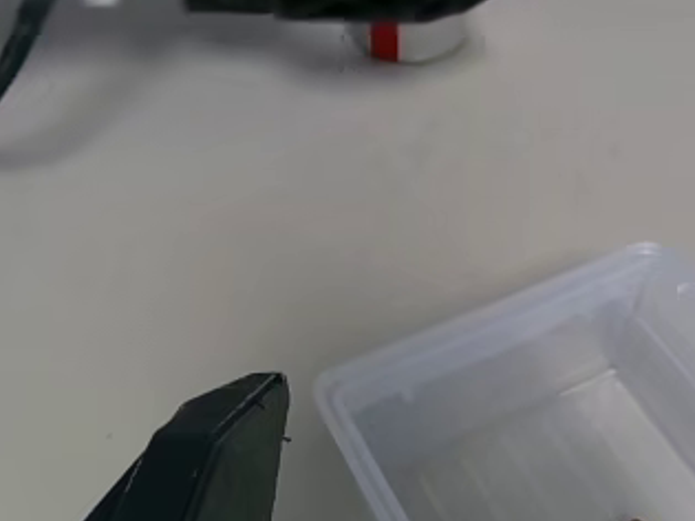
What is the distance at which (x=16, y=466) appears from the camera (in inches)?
10.24

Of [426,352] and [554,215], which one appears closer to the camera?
[426,352]

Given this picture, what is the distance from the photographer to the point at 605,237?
0.310 m

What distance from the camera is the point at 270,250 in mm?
317

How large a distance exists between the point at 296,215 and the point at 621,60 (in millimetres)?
168

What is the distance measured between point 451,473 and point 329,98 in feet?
0.613

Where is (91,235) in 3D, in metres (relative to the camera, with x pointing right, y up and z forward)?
(-0.090, 0.008, 0.327)

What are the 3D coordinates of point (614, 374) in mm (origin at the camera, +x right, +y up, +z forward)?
(86, -36, 270)

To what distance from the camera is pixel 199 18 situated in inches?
16.63

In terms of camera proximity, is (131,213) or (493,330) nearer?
(493,330)

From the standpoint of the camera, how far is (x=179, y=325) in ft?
0.967

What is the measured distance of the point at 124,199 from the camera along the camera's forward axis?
1.115 ft

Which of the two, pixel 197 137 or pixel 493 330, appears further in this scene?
pixel 197 137

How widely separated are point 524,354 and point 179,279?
0.402 feet

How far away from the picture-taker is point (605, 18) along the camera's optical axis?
0.408 m

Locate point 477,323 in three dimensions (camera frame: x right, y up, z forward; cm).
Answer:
(3.8, -1.8, 24.9)

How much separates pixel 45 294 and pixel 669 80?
10.47 inches

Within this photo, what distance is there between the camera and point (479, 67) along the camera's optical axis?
15.22 inches

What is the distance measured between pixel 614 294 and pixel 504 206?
0.072 meters

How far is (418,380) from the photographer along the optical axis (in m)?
0.246

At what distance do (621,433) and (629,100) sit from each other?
0.167 metres
